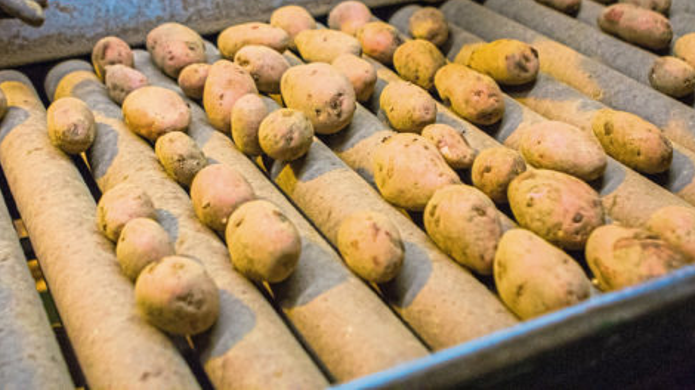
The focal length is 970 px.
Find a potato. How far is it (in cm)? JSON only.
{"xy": [629, 256], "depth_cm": 84.5}
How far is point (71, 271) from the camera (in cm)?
87.4
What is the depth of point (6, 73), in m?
1.156
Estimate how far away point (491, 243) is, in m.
0.879
